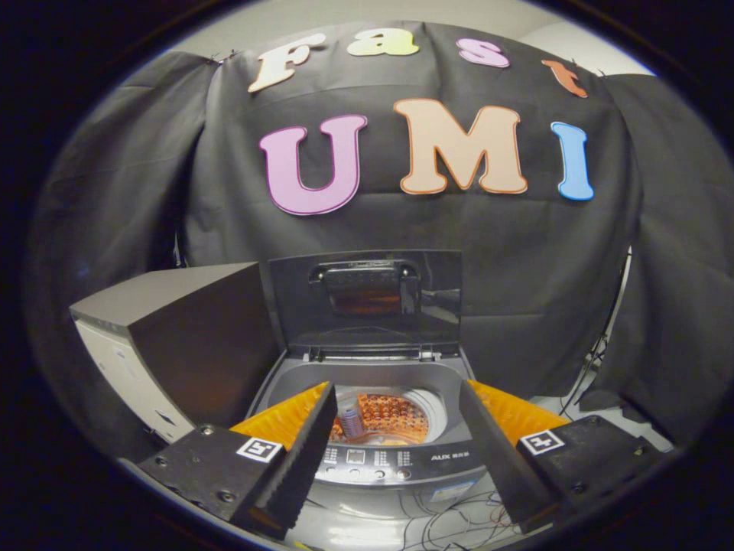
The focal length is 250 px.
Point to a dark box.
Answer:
(172, 329)

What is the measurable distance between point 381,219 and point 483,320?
0.432 meters

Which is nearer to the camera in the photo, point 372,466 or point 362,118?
point 372,466

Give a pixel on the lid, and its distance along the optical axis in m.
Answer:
(365, 298), 0.436 m

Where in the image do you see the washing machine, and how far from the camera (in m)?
(378, 459), 0.226 m

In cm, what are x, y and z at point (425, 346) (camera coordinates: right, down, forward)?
(10.9, 15.5, 45.2)

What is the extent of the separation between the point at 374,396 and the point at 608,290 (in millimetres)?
873

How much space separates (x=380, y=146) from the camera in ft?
1.761

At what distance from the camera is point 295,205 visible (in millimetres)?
608

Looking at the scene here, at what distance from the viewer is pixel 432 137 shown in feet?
1.679

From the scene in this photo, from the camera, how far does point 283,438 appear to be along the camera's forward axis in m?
0.077

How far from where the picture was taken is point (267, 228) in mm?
635

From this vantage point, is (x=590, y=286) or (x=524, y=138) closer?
(x=524, y=138)

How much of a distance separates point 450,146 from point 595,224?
0.523 m

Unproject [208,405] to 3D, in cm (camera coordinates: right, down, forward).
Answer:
(-21.7, 18.7, 23.5)

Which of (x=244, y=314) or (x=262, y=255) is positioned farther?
(x=262, y=255)

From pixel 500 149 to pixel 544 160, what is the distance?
0.141 metres

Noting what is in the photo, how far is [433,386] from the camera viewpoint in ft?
1.424

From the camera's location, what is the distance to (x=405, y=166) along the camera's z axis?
548mm

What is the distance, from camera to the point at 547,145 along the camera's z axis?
470 mm
